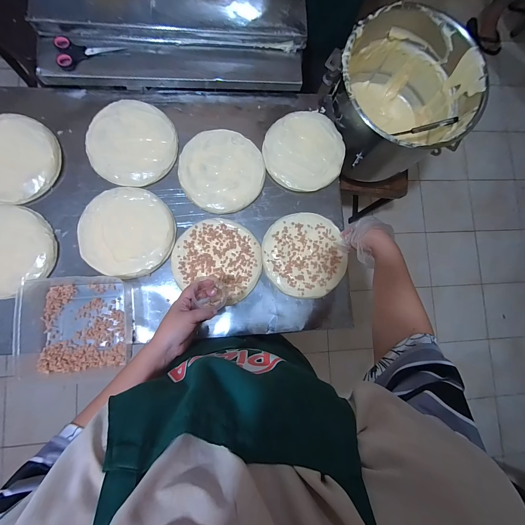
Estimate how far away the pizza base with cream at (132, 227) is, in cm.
56.6
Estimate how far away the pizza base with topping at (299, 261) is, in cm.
59.6
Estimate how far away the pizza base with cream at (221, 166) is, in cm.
61.0
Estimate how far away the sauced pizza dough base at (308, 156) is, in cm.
61.6
